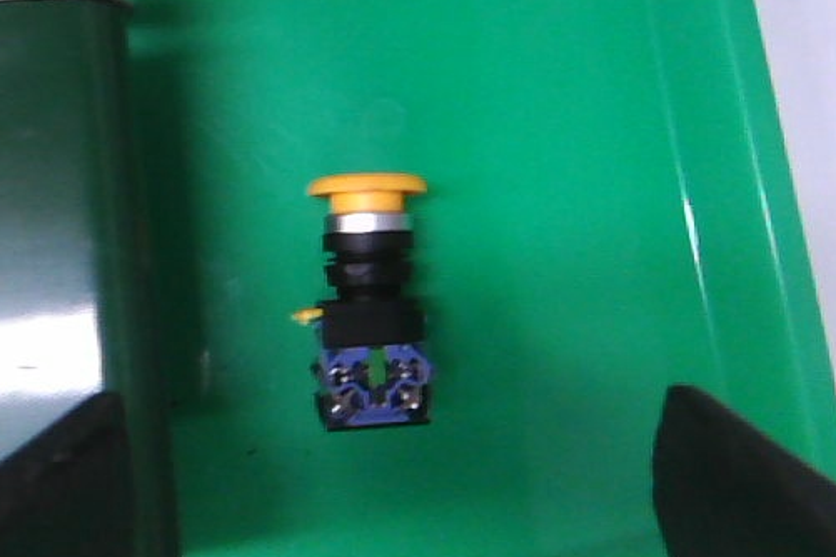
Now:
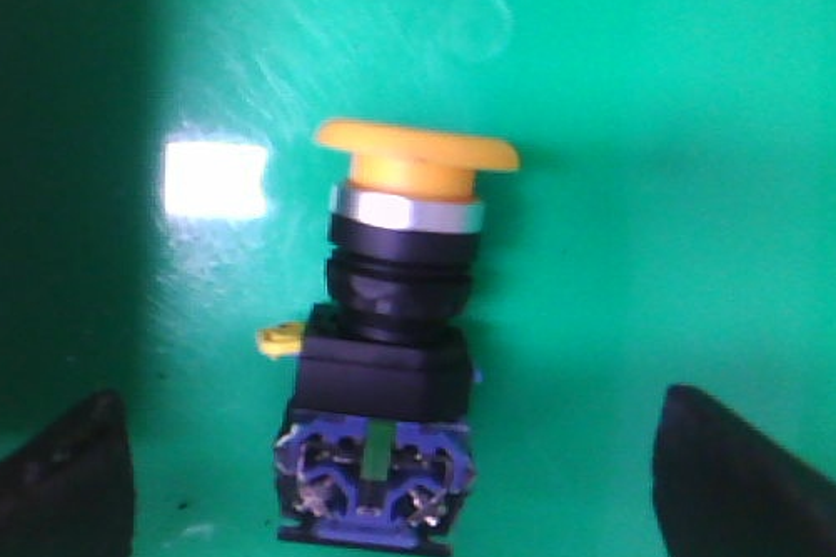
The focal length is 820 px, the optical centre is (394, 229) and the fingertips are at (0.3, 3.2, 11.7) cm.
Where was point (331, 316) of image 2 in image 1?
[332, 299]
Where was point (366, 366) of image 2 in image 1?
[362, 315]
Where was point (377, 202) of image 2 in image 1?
[352, 219]
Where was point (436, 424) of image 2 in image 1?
[408, 343]
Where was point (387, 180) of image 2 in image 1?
[355, 206]
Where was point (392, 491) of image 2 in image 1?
[389, 389]
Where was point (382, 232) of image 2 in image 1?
[358, 235]
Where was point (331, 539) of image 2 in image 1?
[359, 425]
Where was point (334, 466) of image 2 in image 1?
[353, 382]
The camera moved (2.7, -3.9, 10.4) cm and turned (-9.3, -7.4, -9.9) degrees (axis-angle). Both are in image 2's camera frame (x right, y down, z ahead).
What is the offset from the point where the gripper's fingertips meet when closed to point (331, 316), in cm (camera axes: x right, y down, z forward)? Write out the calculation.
Same point in image 1: (332, 299)
Lens distortion: small
Corrected for the turn = (332, 299) rotated by (9.3, 7.4, 9.9) degrees = (438, 164)
Shift in y = 164 − 316 = -152 px
Pixels from centre = 164 − 229 = -65 px
Depth = (focal length × move down − pixels from centre × move ahead) / shift = (820 × (-3.9) − (-65) × 10.4) / (-152) = (-3198 − (-676)) / (-152) = -2522 / (-152) = 16.6 cm
Right of the camera = (x − centre x) × depth / focal length = (331 − 394) × 16.6 / 820 = -1.3 cm
Down from the camera = (y − centre y) × depth / focal length = (316 − 229) × 16.6 / 820 = 1.8 cm
Offset = (right, down, depth) − fingertips = (-1.3, 1.8, 16.6) − (0.3, 3.2, 11.7) = (-1.6, -1.4, 4.9) cm
Is that point where the fingertips would close? no
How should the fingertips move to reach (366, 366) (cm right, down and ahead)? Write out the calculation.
Same point in image 1: (362, 315)
Lens distortion: small
Corrected for the turn = (362, 315) rotated by (9.3, 7.4, 9.9) degrees = (465, 184)
Shift in y = 184 − 366 = -182 px
Pixels from centre = 184 − 229 = -45 px
Depth = (focal length × move down − pixels from centre × move ahead) / shift = (820 × (-3.9) − (-45) × 10.4) / (-182) = (-3198 − (-468)) / (-182) = -2730 / (-182) = 15.0 cm
Right of the camera = (x − centre x) × depth / focal length = (366 − 394) × 15.0 / 820 = -0.5 cm
Down from the camera = (y − centre y) × depth / focal length = (366 − 229) × 15.0 / 820 = 2.5 cm
Offset = (right, down, depth) − fingertips = (-0.5, 2.5, 15.0) − (0.3, 3.2, 11.7) = (-0.8, -0.7, 3.3) cm
Is that point where the fingertips would close? no
